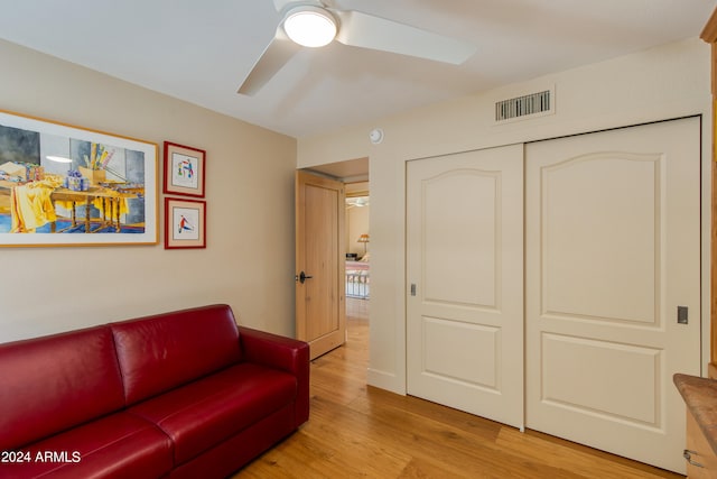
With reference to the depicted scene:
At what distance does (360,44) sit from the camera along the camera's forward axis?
1.30 meters

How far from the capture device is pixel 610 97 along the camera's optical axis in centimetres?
191

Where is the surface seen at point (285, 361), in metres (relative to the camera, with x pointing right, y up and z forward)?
(-0.51, -0.85, 2.18)

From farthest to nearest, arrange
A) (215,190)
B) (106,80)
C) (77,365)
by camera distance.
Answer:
(215,190), (106,80), (77,365)

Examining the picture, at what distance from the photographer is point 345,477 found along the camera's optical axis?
1.79m

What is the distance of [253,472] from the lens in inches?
71.7

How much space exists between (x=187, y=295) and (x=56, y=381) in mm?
999

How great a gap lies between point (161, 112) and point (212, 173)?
56 centimetres

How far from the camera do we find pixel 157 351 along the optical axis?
1.96 metres

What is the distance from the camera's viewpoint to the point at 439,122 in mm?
2523

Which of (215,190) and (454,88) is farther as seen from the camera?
(215,190)

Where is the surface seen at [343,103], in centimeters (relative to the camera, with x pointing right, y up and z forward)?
(-12, 109, 253)

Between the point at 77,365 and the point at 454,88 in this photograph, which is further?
the point at 454,88

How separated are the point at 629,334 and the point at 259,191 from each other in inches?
120

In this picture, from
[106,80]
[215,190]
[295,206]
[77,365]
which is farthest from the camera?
[295,206]

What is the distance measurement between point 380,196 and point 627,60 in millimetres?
1833

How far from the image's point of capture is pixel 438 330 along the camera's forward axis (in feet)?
8.47

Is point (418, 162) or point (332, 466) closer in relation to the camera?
point (332, 466)

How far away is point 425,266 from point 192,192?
6.57 ft

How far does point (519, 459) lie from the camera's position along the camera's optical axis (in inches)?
75.8

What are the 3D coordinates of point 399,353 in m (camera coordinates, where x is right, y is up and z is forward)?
(0.36, -1.00, 2.75)

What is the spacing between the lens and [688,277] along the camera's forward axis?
5.70ft

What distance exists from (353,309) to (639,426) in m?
4.32
